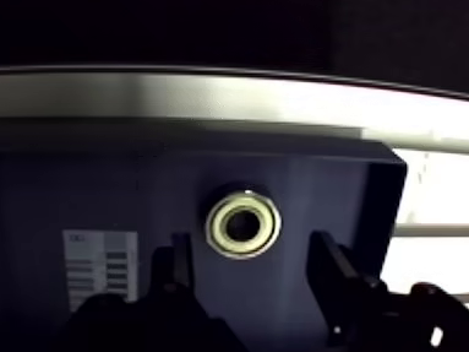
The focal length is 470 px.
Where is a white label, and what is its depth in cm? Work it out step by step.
Location: (98, 250)
Opposite edges: (66, 270), (136, 270)
Apparent size = 136 - 66 = 70 px
Physical size ~ 3.5 cm
Distance from the camera = focal length * physical size / apparent size = 470 * 3.5 / 70 = 23.5 cm
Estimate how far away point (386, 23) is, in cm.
18.7
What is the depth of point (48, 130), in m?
0.199
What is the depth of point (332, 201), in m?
0.217
